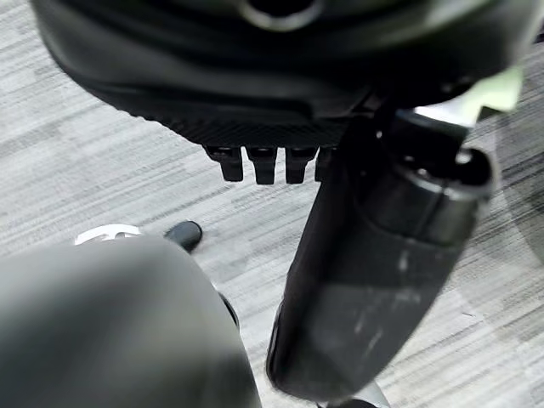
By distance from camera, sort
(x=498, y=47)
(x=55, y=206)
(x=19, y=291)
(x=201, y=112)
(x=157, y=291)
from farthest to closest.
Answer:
(x=55, y=206) → (x=157, y=291) → (x=19, y=291) → (x=201, y=112) → (x=498, y=47)

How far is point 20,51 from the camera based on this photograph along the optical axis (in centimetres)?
58.1

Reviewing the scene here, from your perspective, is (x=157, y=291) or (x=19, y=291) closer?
(x=19, y=291)

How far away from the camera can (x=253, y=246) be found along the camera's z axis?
598 millimetres

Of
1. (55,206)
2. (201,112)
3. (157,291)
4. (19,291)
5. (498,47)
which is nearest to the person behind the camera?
(498,47)

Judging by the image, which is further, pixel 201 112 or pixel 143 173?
pixel 143 173

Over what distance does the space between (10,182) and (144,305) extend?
2.279 feet

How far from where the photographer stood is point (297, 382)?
0.080 metres

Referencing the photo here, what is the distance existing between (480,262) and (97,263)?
2.685ft

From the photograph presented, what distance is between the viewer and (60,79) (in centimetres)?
58.3

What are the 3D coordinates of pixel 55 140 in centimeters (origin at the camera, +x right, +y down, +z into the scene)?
(-51.7, -16.3, 57.7)

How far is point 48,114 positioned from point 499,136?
1.093 m

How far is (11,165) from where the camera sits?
570 millimetres

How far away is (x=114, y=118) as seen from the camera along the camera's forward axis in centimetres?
58.7

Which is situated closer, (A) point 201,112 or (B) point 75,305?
(A) point 201,112

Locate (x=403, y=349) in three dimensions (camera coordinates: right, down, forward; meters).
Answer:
(0.298, 0.347, 0.664)

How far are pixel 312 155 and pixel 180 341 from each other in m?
0.121

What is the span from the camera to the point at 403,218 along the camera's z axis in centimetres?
5.1

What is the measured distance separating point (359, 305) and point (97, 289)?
0.136 metres

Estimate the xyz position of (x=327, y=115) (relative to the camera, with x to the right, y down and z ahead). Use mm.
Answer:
(10, -24, 63)

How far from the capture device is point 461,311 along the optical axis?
67.8 centimetres

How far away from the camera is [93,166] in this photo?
0.580m

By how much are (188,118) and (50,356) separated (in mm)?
98
